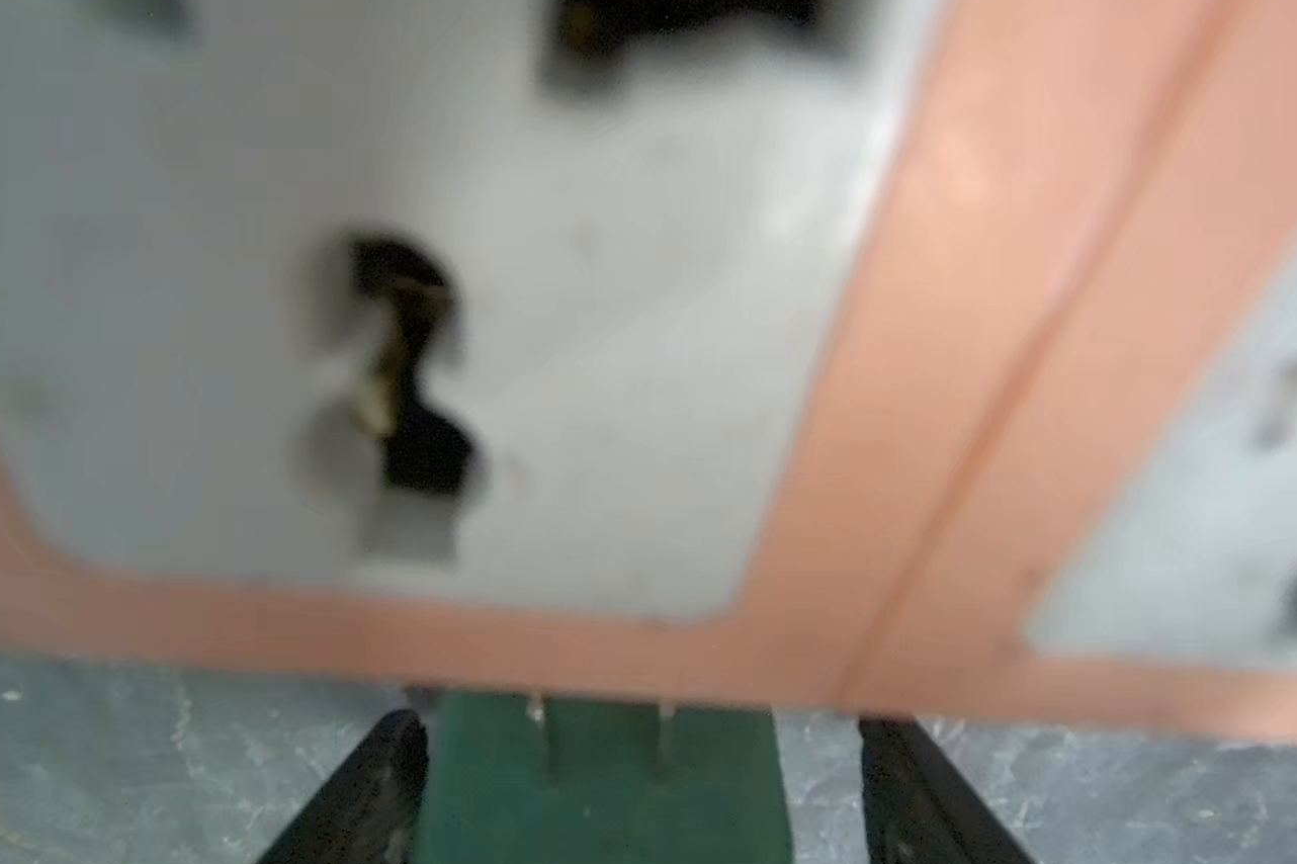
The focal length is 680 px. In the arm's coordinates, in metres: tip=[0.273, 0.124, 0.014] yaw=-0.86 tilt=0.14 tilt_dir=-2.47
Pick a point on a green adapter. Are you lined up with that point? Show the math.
Green adapter: pixel (600, 842)
Spot straight below the gripper: (643, 768)
Gap right in the picture ≈ -0.005 m
Gap up in the picture ≈ 0.019 m (measured parallel to the ground, though from here the point appears below the landing spot)
Picture right, in the arm's axes = (cos(yaw), sin(yaw)) = (cos(-0.86), sin(-0.86)) = (0.652, -0.758)
Picture up, in the arm's axes = (-sin(yaw), cos(yaw)) = (0.758, 0.652)
Move = gap right × picture right + gap up × picture up = -0.005 × (0.652, -0.758) + 0.019 × (0.758, 0.652) = (0.011, 0.016) m
Goal = tip + move = (0.273, 0.124) + (0.011, 0.016) = (0.284, 0.140) m
Length of the move = √(0.011² + 0.016²) = 0.019 m
Lined up (within 0.02 m)? 0.019 < 0.02, so yes
